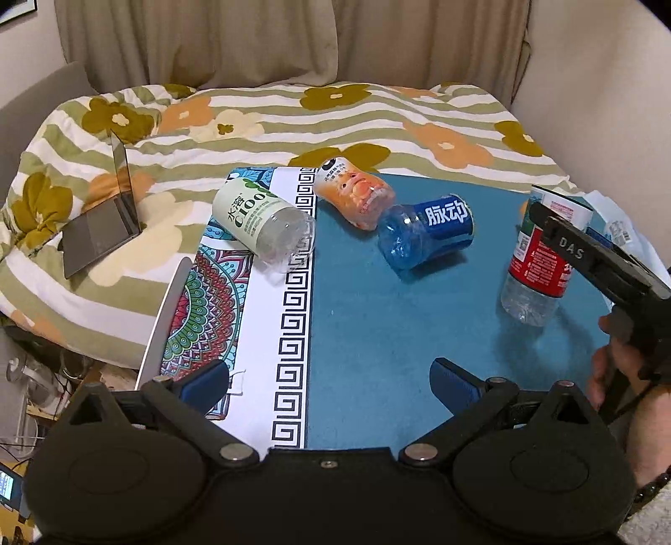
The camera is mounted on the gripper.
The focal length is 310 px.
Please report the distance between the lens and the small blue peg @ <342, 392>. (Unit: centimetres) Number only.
Small blue peg not found.
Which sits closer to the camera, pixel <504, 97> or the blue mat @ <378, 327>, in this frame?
blue mat @ <378, 327>
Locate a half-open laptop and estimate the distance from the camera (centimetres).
<101, 222>, 62.7cm
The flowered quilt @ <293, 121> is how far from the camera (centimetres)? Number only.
90.8
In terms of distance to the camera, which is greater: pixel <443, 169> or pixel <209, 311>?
pixel <443, 169>
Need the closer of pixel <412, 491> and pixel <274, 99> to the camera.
pixel <412, 491>
